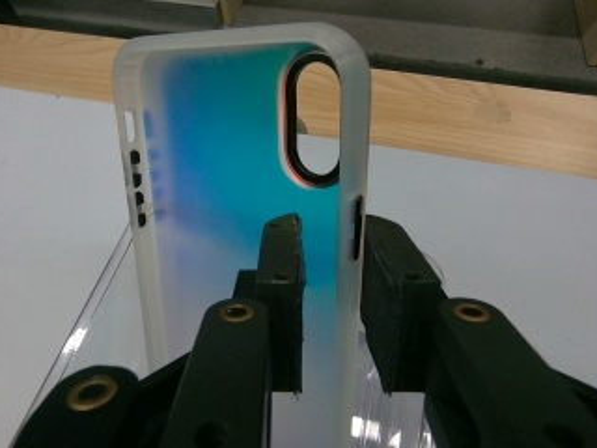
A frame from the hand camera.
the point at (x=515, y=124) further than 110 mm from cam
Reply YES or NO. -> YES.
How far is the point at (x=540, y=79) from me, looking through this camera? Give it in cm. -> 120.1
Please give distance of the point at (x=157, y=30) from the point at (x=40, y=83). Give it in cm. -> 118.7
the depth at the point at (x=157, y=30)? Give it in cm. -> 134.3
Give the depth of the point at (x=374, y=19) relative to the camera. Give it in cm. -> 137.9
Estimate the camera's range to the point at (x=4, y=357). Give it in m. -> 0.181
